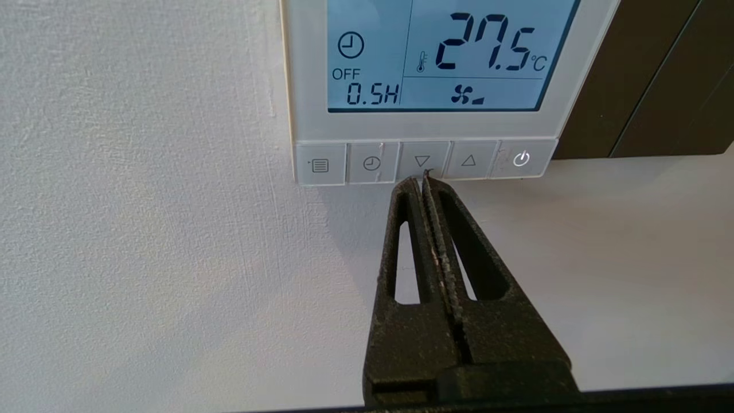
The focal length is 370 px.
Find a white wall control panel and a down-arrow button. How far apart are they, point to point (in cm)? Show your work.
White wall control panel: pixel (436, 129), depth ~ 11.4 cm
Down-arrow button: pixel (422, 161), depth ~ 11.8 cm
Offset in the image plane ~ 1.0 cm
Depth offset = 11.8 - 11.4 = 0.4 cm
Straight-line distance = sqrt(offset in the image plane**2 + depth offset**2) = sqrt(1.0**2 + 0.4**2) = 1.1 cm
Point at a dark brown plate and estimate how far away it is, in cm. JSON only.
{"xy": [654, 81], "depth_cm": 12.2}
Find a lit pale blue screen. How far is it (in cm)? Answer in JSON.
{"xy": [447, 54], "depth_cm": 10.2}
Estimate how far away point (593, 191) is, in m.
0.16
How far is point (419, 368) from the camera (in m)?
0.07
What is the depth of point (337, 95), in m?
0.10
